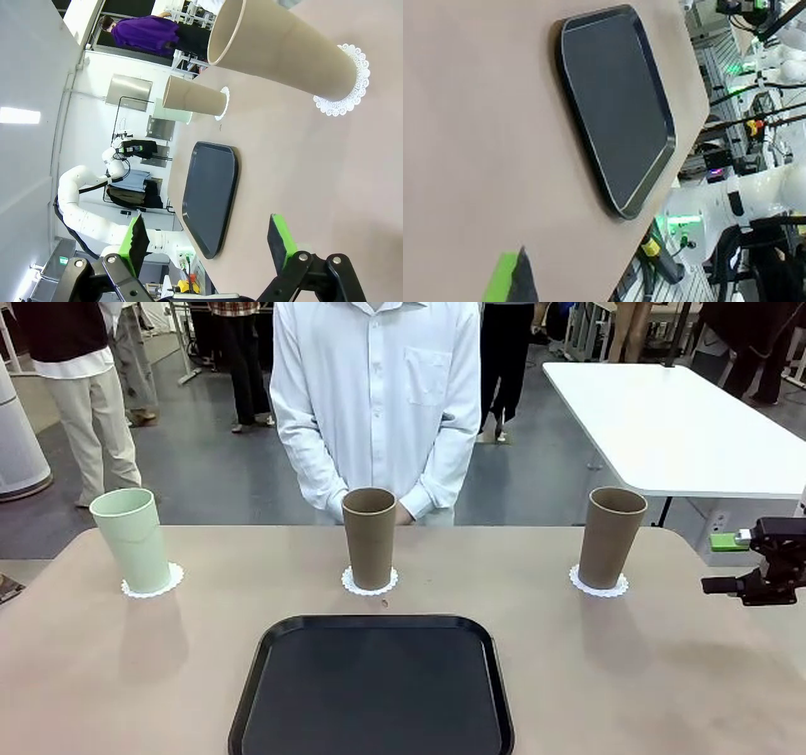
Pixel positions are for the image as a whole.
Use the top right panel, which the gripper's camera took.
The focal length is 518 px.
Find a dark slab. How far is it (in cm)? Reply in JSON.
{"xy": [612, 106], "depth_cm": 74.0}
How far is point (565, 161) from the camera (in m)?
0.551
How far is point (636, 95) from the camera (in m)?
0.862
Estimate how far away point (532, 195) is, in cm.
46.8
